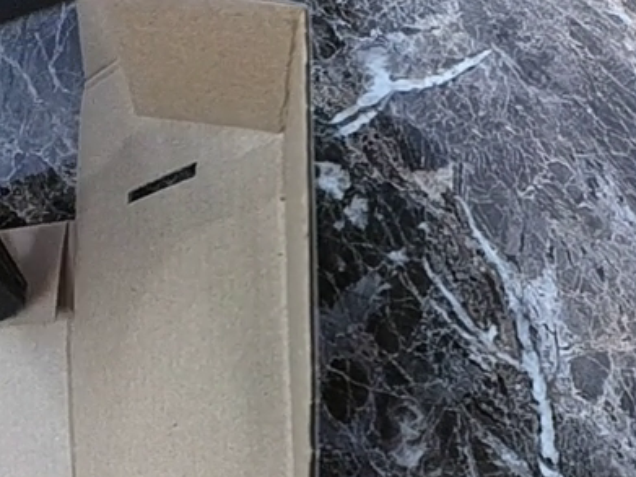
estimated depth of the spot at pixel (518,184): 7.4 in
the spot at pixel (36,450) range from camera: 6.3 in
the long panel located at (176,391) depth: 6.4 in
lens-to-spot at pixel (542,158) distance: 7.5 in
